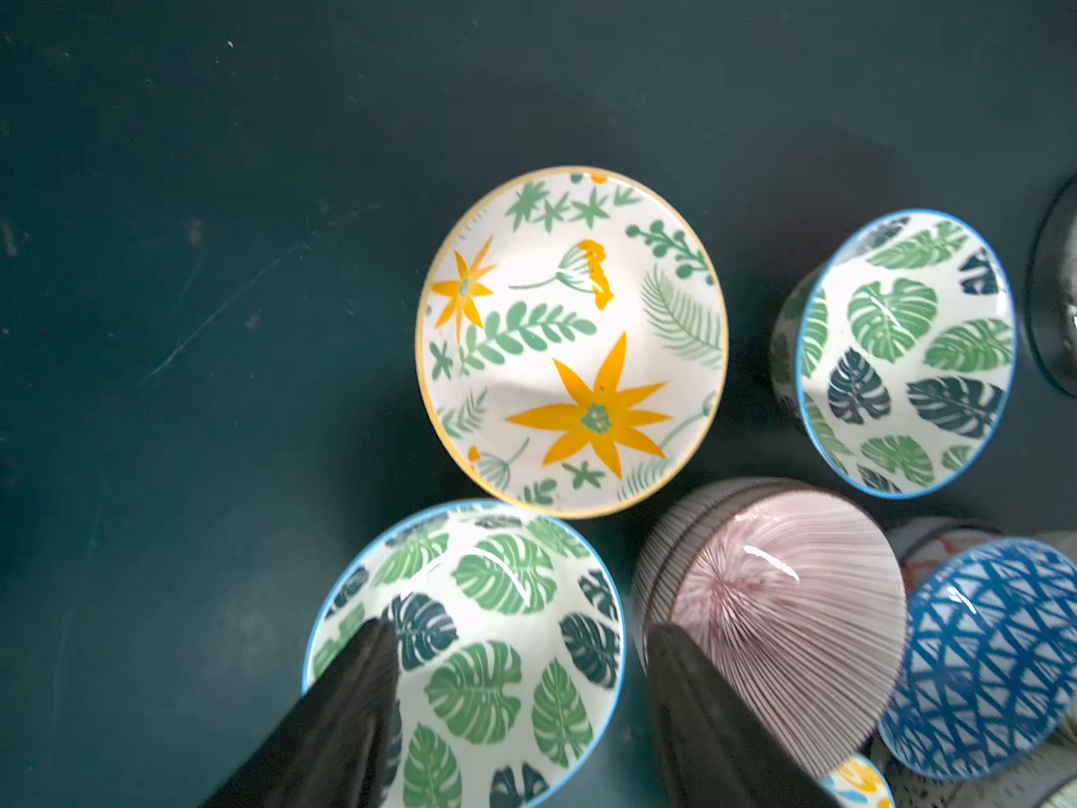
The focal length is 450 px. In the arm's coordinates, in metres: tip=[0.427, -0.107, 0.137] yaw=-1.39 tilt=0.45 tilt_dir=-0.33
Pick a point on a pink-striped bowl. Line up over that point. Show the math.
Pink-striped bowl: pixel (787, 608)
Going straight down, the gripper lands at: (477, 517)
Error right in the picture ≈ 0.152 m
Error up in the picture ≈ -0.058 m
Picture right, in the arm's axes = (cos(yaw), sin(yaw)) = (cos(-1.39), sin(-1.39)) = (0.180, -0.984)
Picture up, in the arm's axes = (-sin(yaw), cos(yaw)) = (0.984, 0.180)
Move = error right × picture right + error up × picture up = 0.152 × (0.180, -0.984) + (-0.058) × (0.984, 0.180) = (-0.030, -0.160) m
Target = tip + move = (0.427, -0.107) + (-0.030, -0.160) = (0.397, -0.267) m
Distance to move = √((-0.030)² + (-0.160)²) = 0.163 m
Lined up before moving (within 0.02 m)? 0.163 ≥ 0.02, so no
